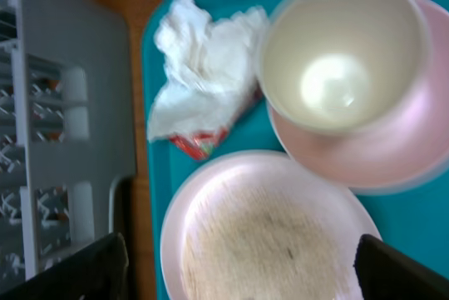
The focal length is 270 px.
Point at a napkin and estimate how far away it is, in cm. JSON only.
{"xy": [204, 67], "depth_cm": 22.2}
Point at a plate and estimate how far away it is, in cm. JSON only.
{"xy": [267, 233], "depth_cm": 22.7}
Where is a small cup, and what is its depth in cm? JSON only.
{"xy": [337, 62], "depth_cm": 19.9}
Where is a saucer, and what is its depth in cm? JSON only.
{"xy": [441, 125], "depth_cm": 15.7}
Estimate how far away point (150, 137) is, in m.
0.223
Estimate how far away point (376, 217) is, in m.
0.211
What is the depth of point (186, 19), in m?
0.232
